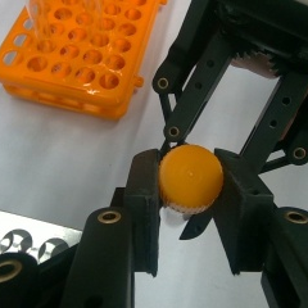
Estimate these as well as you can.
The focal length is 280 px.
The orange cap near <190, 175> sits 8.0 cm from the camera.
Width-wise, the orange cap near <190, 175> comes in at 2.0 cm.
